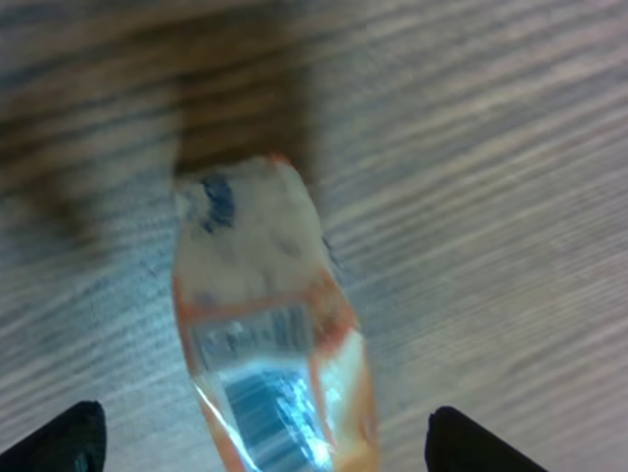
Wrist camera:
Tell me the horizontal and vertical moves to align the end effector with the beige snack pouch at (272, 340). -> Right: 0.0 inches / up: 1.0 inches.
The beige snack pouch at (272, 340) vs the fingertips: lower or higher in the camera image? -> Higher.
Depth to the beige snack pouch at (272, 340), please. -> 3.0 inches.
